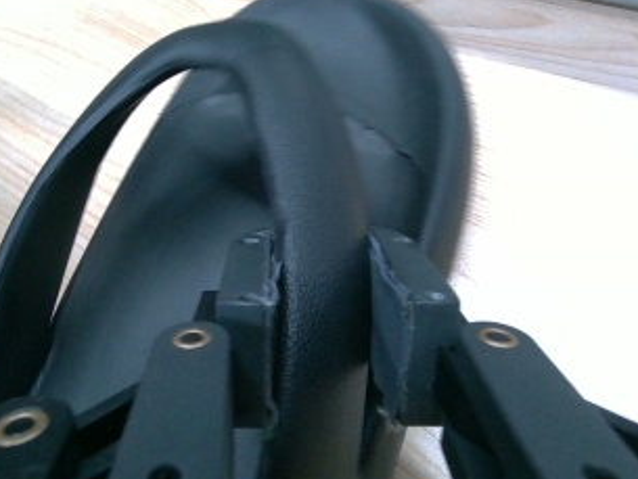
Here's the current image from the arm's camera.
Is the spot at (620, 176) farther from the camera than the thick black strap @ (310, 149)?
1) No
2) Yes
2
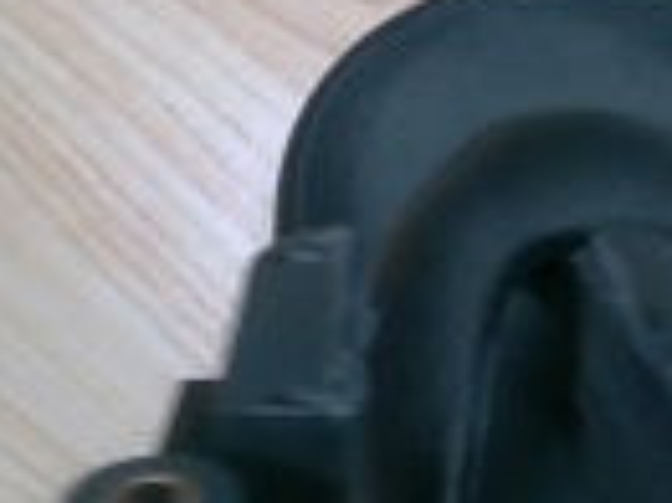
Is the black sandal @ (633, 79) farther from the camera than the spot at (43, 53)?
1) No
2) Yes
1
